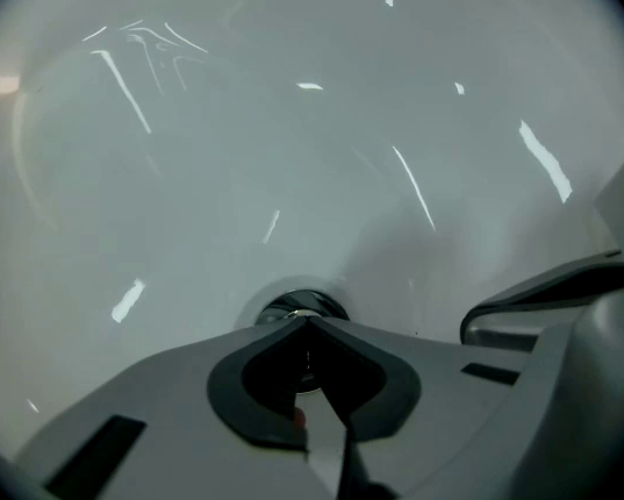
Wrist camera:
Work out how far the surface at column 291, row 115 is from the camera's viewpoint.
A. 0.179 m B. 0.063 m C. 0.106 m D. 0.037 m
C
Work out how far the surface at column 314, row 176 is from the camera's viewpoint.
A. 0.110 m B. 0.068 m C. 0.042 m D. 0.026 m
A
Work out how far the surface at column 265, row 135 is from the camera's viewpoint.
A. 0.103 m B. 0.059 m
A
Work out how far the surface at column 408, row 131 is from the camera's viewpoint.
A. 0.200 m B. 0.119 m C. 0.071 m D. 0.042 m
B
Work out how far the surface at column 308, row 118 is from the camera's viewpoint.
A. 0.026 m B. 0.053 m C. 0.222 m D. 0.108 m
D
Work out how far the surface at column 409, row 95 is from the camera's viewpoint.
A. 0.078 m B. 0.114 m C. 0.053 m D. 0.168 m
B
